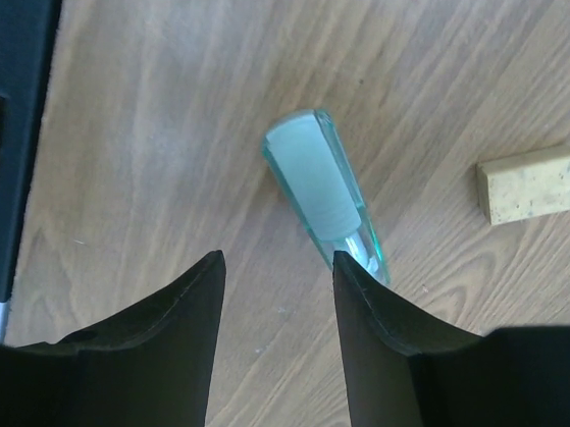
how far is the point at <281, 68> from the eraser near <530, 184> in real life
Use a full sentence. distance from the eraser near <530, 184> to the point at <281, 68> is roughly 3.8 inches
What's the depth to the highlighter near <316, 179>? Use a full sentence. The distance between the camera and the highlighter near <316, 179> comes out to 5.7 inches.
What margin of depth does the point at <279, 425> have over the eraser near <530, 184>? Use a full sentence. The point at <279, 425> sits deeper in the scene than the eraser near <530, 184>, by 3.8 inches.
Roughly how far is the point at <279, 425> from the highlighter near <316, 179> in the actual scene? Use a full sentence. As the crow flies, the point at <279, 425> to the highlighter near <316, 179> is 6.5 inches.
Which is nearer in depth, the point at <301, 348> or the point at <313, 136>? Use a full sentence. Of the point at <301, 348> and the point at <313, 136>, the lower depth value goes to the point at <313, 136>.
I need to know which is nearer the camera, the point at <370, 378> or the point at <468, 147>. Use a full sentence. Out of the point at <370, 378> and the point at <468, 147>, closest to the camera is the point at <370, 378>.
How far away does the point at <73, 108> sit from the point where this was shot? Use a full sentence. The range from the camera to the point at <73, 108> is 6.0 inches.
